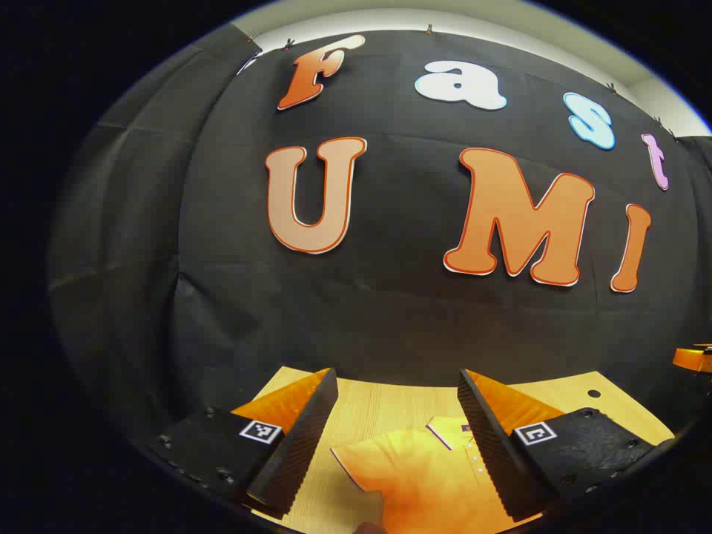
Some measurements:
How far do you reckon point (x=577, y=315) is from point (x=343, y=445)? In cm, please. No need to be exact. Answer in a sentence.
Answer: A string stretched from point (x=577, y=315) to point (x=343, y=445) would measure 67cm.
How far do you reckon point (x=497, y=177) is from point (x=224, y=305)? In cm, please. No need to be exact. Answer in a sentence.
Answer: A string stretched from point (x=497, y=177) to point (x=224, y=305) would measure 77cm.
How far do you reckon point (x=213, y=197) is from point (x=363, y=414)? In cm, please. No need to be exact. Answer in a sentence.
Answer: A string stretched from point (x=213, y=197) to point (x=363, y=414) would measure 75cm.
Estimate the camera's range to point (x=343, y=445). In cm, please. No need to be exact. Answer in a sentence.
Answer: Looking through the camera, point (x=343, y=445) is about 35cm away.
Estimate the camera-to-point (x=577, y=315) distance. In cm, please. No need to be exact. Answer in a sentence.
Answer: The estimated depth of point (x=577, y=315) from the camera is 41cm.
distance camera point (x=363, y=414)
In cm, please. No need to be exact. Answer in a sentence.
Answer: The camera is separated from point (x=363, y=414) by 45cm.
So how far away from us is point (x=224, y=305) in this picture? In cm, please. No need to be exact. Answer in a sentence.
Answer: Point (x=224, y=305) has a depth from the camera of 60cm.
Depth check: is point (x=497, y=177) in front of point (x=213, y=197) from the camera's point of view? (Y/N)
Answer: Y
